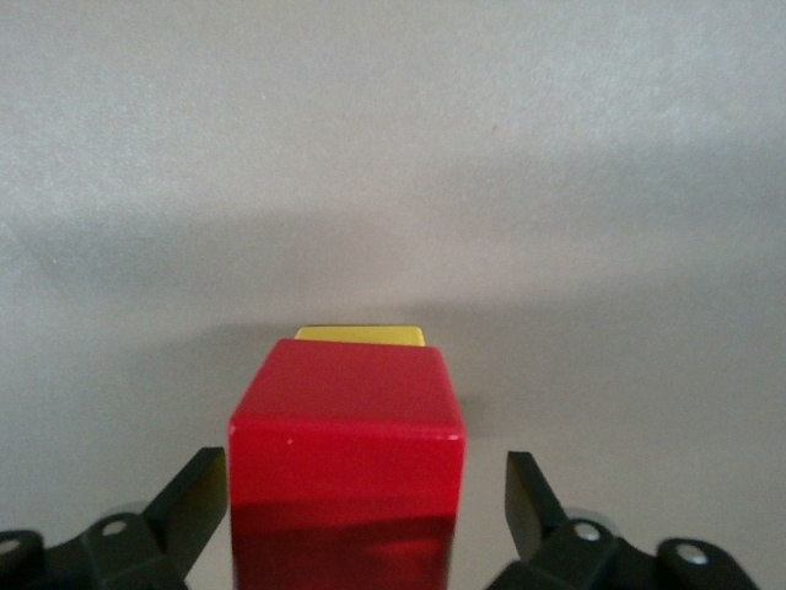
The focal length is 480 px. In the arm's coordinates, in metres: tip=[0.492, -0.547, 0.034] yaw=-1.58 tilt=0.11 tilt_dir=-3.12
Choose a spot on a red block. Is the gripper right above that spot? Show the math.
Red block: at (348, 430)
Going straight down, the gripper lands at: (366, 480)
Gap right in the picture ~ 0.000 m
Gap up in the picture ~ 0.043 m
Picture right, in the arm's axes = (cos(yaw), sin(yaw)) = (cos(-1.58), sin(-1.58)) = (-0.009, -1.000)
Picture up, in the arm's axes = (-sin(yaw), cos(yaw)) = (1.000, -0.009)
Move = gap right * picture right + gap up * picture up = 0.000 * (-0.009, -1.000) + 0.043 * (1.000, -0.009) = (0.043, 0.000) m
New position = tip + move = (0.492, -0.547) + (0.043, 0.000) = (0.535, -0.547) m
Length of the move = sqrt(0.043**2 + 0.000**2) = 0.043 m
Lined up (within 0.02 m)? 0.043 >= 0.02, so no
